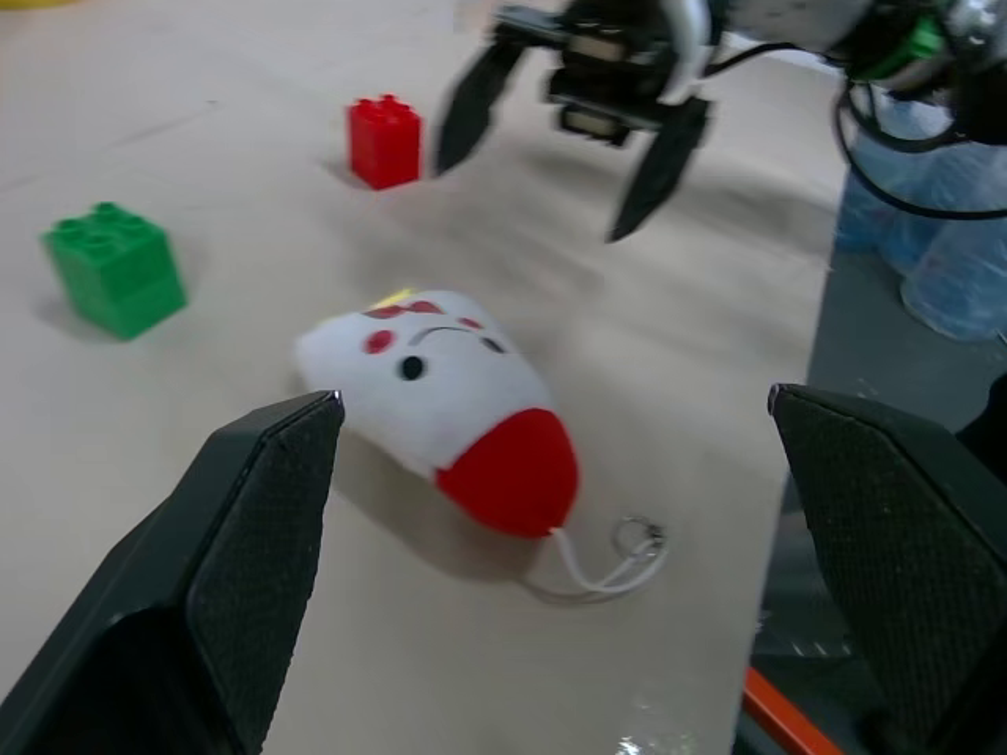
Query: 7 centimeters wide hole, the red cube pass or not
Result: Yes.
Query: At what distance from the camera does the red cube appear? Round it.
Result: Roughly 33 centimeters.
